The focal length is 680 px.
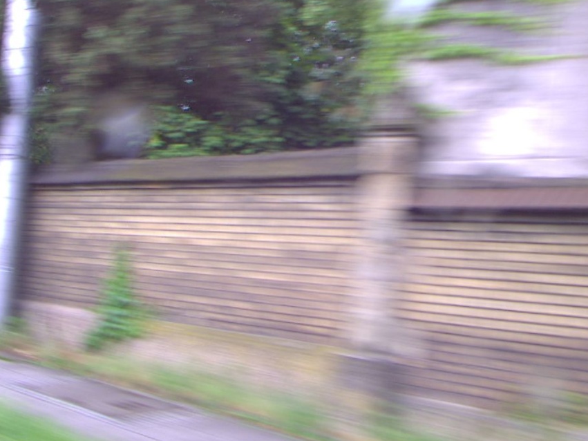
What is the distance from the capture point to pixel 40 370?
7.77 metres

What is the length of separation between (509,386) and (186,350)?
12.0 ft

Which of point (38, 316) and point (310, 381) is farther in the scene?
point (38, 316)

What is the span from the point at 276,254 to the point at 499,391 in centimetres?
266

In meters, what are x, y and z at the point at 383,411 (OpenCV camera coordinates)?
(0.77, 1.58, 5.73)

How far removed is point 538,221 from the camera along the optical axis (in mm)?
5380

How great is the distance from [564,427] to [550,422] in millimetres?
109

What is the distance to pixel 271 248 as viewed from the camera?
277 inches

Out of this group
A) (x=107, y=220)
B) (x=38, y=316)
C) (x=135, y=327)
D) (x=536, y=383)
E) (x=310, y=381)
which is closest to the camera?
(x=536, y=383)

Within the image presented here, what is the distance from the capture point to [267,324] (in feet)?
22.7

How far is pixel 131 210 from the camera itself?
8.48 meters

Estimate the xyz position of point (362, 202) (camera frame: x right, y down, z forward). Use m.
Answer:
(0.65, -0.15, 6.44)

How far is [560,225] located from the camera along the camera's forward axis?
5.31 meters

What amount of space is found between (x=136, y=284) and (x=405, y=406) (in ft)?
12.5

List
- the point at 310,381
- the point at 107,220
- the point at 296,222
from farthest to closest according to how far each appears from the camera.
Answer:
the point at 107,220 > the point at 296,222 > the point at 310,381

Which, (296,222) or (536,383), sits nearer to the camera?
(536,383)

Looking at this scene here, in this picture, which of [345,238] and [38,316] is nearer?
[345,238]

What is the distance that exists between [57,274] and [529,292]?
20.8 feet

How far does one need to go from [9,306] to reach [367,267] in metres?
5.58

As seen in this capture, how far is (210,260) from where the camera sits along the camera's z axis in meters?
7.57

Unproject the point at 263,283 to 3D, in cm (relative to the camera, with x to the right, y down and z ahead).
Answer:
(-31, 63, 703)

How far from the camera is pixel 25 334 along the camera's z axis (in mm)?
9127

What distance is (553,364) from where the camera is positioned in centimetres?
520
